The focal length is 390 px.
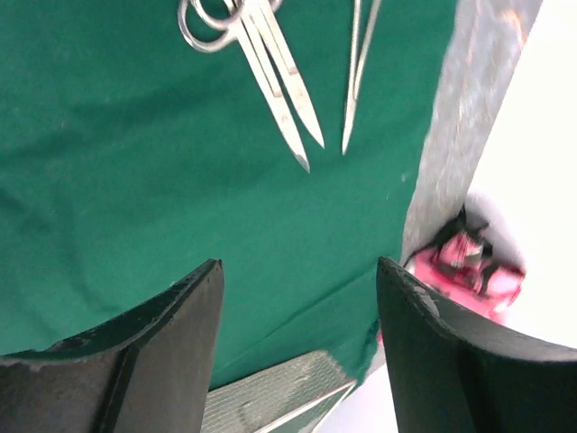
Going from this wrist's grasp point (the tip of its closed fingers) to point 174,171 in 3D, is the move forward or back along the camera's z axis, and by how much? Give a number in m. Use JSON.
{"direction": "forward", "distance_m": 0.065}

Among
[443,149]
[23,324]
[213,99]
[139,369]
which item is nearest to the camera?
[139,369]

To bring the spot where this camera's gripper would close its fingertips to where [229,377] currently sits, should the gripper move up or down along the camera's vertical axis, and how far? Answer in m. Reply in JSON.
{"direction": "down", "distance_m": 0.160}

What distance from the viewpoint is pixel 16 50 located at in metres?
0.14

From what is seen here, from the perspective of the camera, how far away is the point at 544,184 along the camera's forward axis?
1.397 ft

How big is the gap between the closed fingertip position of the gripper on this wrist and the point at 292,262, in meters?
0.20

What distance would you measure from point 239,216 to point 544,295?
0.46m

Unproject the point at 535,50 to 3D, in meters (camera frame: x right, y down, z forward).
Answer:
(0.230, -0.155, 0.351)

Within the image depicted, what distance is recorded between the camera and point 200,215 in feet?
0.81

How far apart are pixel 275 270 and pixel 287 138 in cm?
13.6

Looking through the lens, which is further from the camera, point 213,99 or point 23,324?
point 23,324

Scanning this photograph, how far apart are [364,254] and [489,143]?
0.19 meters

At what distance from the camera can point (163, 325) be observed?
3.33 inches

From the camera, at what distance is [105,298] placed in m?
0.25

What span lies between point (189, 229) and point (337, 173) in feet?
0.39

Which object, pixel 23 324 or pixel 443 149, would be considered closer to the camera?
pixel 23 324

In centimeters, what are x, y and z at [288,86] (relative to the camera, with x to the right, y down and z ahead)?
(0.0, -7.3, 21.8)

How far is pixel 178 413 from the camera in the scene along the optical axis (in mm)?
91

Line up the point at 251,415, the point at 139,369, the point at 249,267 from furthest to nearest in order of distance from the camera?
the point at 251,415 → the point at 249,267 → the point at 139,369

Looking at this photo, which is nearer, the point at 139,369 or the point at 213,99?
the point at 139,369

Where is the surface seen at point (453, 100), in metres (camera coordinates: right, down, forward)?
(0.142, -0.100, 0.330)

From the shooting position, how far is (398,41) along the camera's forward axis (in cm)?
24.2

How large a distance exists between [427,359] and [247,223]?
0.20 metres

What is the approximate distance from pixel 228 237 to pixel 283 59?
127 millimetres

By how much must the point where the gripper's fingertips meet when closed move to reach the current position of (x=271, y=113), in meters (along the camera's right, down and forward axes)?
(-0.013, -0.079, 0.076)

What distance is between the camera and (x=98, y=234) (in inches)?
8.34

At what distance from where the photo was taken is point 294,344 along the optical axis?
485 millimetres
